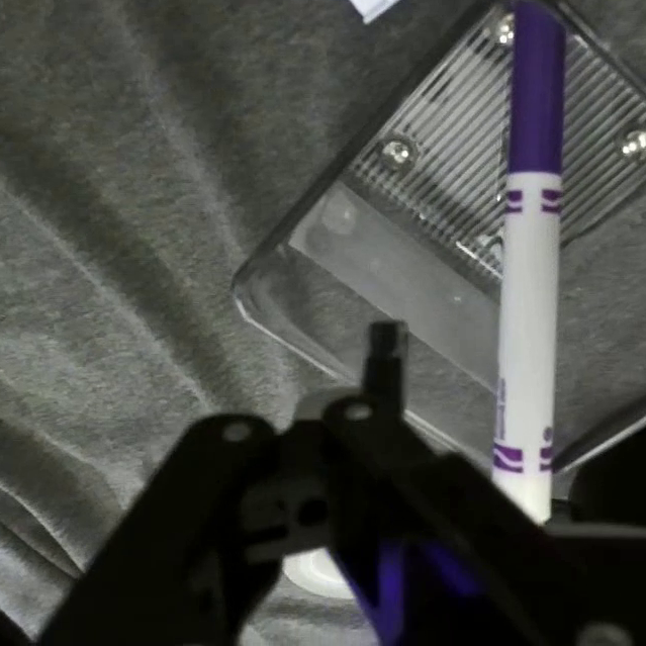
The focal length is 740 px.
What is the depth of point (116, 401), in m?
0.313
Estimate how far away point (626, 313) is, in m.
0.267
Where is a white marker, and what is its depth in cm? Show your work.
Location: (532, 253)
Endpoints: (502, 260), (559, 263)
Span in pixels = √((559 − 502)² + (263 − 260)²) = 57 px
True span ≈ 1.5 cm
Distance from the camera = focal length × true span / span in pixels = 740 × 1.5 / 57 = 19.5 cm
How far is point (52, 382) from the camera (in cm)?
30.7
